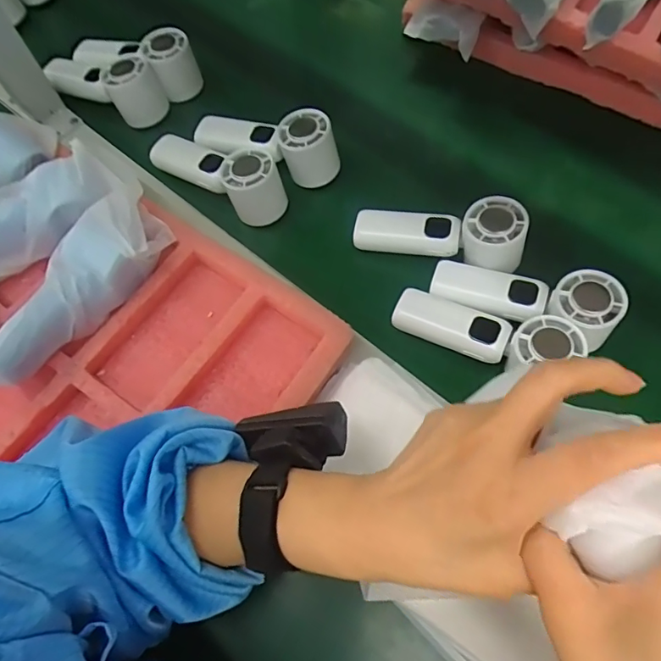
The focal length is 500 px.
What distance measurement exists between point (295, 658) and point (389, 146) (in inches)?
19.52

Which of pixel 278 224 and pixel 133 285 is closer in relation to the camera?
pixel 133 285

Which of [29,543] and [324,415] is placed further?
[324,415]

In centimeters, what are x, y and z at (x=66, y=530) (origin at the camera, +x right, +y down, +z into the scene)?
(-13.3, 10.1, 25.2)

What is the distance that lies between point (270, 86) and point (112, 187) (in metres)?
0.252

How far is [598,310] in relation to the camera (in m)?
0.402

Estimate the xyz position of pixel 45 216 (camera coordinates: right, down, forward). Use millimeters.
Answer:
(-255, -102, 447)

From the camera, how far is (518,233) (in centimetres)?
43.5

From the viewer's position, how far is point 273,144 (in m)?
0.503

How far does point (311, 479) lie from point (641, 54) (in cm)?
49.2

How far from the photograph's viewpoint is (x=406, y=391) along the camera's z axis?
40.9cm

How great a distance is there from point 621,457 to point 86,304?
15.65 inches

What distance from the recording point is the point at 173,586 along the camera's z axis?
11.25 inches

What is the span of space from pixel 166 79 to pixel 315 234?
0.804ft

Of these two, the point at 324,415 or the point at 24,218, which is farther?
the point at 24,218

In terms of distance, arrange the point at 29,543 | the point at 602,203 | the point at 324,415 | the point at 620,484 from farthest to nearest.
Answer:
the point at 602,203
the point at 324,415
the point at 29,543
the point at 620,484

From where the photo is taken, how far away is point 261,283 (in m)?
0.444

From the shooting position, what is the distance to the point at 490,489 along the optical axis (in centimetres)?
21.5

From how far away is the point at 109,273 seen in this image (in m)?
0.425

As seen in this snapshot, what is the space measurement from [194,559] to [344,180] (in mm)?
396

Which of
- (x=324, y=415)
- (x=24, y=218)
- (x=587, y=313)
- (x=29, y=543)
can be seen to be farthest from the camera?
(x=24, y=218)

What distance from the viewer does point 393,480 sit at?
0.257m

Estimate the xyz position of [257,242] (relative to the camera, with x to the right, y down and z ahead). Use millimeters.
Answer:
(-77, -93, 528)
